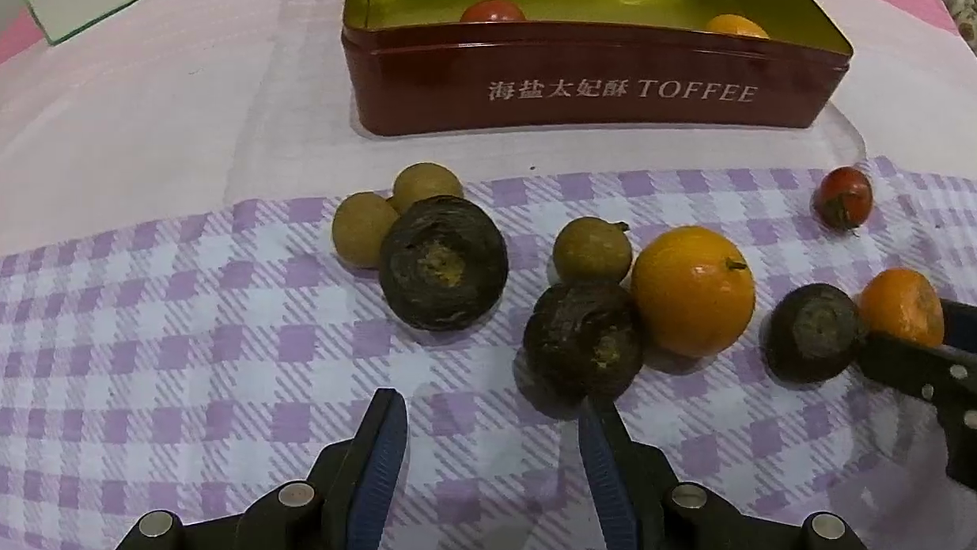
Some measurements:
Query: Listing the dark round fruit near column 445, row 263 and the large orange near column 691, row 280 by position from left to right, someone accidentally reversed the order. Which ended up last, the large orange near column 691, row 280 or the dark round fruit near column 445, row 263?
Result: the dark round fruit
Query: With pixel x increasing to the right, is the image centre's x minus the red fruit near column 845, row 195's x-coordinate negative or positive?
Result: negative
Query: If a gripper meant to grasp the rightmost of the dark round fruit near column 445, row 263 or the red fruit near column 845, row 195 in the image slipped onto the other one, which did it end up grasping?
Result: the dark round fruit
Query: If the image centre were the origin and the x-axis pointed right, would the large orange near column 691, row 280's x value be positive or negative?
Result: positive
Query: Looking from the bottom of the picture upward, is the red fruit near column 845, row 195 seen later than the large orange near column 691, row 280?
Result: yes
